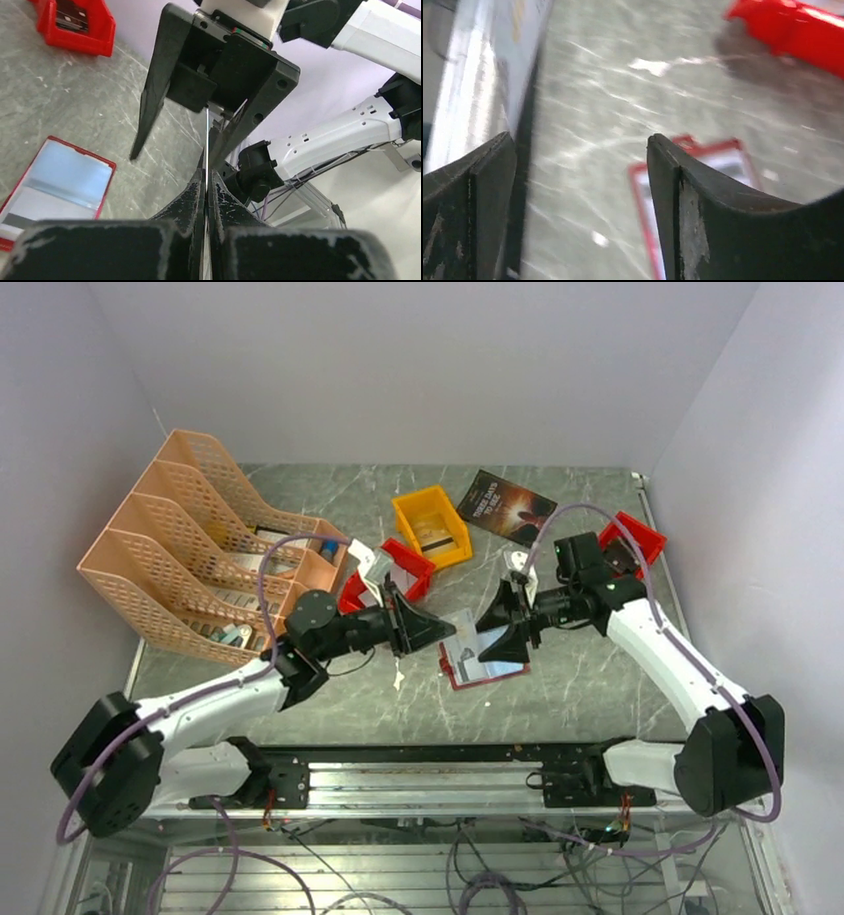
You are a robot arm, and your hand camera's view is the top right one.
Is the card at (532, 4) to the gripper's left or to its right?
left

